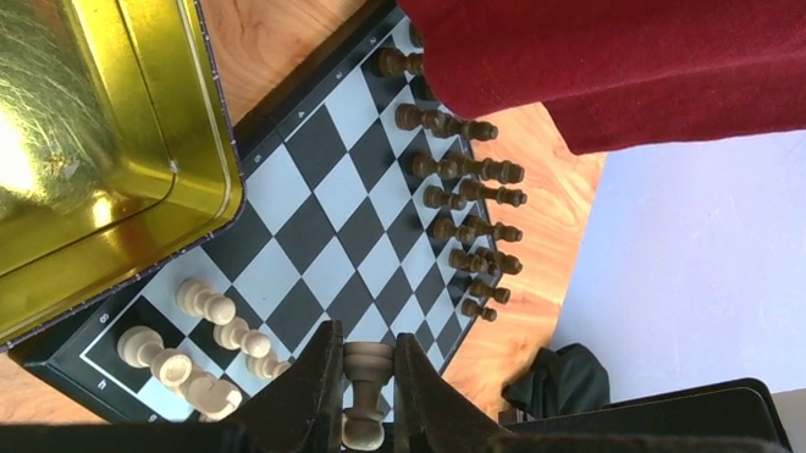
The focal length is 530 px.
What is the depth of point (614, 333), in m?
0.723
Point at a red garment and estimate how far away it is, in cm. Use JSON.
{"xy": [658, 59], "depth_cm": 16.4}
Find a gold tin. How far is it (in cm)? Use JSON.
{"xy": [40, 159], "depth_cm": 18.3}
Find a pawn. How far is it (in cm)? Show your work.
Location: (368, 355)
Endpoints: (366, 450), (368, 342)
Size in the image = sqrt((368 - 366)^2 + (450 - 342)^2) = 108 px
Physical size: about 2.7 cm
Depth = focal length * physical size / size in the image = 530 * 2.7 / 108 = 13.2 cm
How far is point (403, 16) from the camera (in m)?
0.295
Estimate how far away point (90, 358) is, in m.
0.204
